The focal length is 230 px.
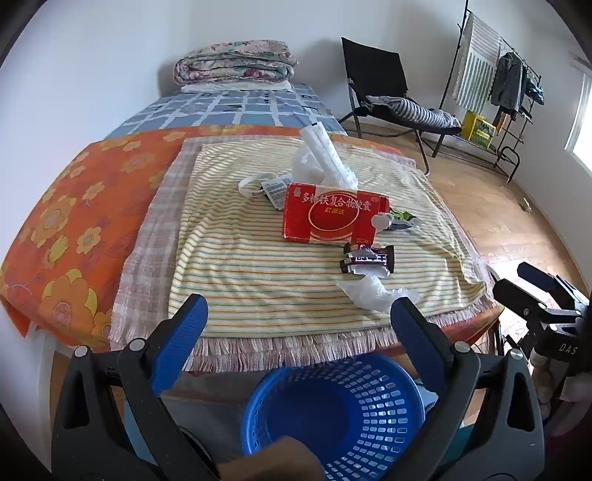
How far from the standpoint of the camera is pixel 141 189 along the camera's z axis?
38.4 centimetres

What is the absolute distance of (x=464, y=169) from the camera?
5.280 feet

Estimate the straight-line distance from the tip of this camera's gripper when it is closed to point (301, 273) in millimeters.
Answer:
165

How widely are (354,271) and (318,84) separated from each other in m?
1.813

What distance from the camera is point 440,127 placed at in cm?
98.2

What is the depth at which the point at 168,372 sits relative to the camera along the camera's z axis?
65 millimetres

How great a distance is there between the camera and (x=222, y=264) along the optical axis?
283mm

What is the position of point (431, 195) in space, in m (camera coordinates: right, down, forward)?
(0.342, -0.099, 0.505)

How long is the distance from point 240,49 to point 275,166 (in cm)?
104.0

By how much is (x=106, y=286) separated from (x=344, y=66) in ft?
6.618

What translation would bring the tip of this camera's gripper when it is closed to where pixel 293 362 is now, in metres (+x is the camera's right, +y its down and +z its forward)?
(-0.003, 0.105, 0.090)

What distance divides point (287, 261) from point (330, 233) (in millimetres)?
73

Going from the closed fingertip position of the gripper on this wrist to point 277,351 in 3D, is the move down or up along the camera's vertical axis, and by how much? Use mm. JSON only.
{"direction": "down", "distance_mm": 93}

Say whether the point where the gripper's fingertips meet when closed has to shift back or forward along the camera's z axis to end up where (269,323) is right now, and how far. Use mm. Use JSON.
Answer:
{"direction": "forward", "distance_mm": 111}

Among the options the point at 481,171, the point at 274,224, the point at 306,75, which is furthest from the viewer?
the point at 481,171

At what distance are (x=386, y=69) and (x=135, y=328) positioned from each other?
78.02 inches

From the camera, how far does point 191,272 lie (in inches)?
10.46

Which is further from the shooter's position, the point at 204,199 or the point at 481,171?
the point at 481,171

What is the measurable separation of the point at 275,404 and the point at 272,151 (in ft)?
1.884

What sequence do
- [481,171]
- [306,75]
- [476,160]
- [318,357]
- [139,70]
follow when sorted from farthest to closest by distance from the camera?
[476,160] → [481,171] → [306,75] → [139,70] → [318,357]

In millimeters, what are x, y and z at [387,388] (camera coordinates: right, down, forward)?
(148, 251, 287)

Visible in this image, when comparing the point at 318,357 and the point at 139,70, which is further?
the point at 139,70

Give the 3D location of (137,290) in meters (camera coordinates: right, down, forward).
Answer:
(-0.208, 0.073, 0.238)

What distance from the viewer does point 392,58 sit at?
1.325m

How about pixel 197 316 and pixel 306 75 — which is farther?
pixel 306 75

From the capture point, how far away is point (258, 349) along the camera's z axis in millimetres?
223

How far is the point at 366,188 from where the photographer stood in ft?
1.500
